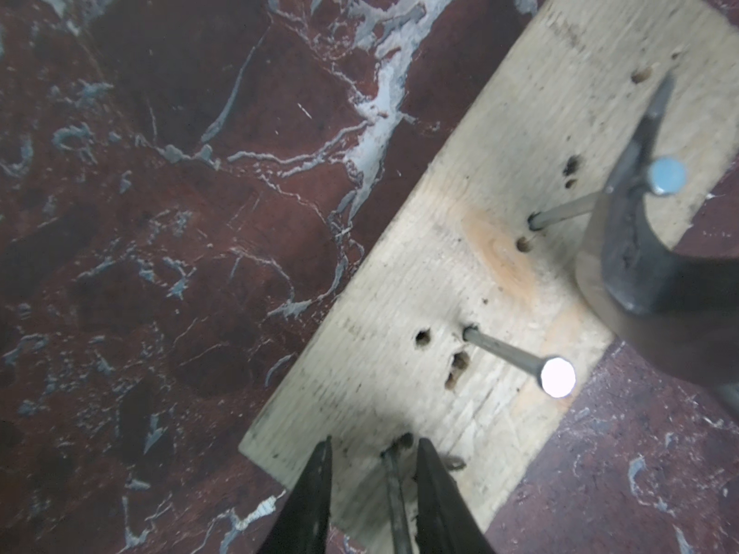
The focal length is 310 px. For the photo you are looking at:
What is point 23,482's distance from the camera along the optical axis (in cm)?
13.7

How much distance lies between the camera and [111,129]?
13.9cm

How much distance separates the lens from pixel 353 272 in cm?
13.9

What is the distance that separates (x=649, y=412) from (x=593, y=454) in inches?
1.23

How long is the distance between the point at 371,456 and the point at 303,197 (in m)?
0.100

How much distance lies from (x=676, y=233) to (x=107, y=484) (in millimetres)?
239

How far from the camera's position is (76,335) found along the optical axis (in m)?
0.138

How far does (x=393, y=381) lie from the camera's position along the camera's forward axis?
0.325 feet

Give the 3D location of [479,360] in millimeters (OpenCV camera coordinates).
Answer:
(35, 25, 99)

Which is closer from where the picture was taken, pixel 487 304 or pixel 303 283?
pixel 487 304

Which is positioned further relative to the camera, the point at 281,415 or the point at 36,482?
the point at 36,482

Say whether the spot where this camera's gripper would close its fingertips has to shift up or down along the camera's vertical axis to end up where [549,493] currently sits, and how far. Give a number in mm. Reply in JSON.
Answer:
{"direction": "down", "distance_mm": 41}

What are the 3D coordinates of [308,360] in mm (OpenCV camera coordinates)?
(-19, 25, 99)

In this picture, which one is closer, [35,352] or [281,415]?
[281,415]

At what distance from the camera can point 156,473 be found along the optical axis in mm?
137

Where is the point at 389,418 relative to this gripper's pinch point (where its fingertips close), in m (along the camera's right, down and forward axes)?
(0.005, -0.008, 0.004)

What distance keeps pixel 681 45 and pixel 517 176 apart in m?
0.069

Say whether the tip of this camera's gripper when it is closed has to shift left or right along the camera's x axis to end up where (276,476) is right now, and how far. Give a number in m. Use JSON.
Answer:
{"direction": "left", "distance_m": 0.030}

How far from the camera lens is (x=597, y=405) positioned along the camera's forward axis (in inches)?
5.48

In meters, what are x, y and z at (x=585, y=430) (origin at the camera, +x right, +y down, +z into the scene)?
(0.097, 0.065, 0.139)

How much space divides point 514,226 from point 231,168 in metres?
0.119

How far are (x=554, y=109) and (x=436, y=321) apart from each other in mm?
76

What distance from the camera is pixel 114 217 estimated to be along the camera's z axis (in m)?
0.138

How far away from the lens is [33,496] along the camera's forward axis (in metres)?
0.137

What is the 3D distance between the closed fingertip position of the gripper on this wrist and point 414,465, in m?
0.015
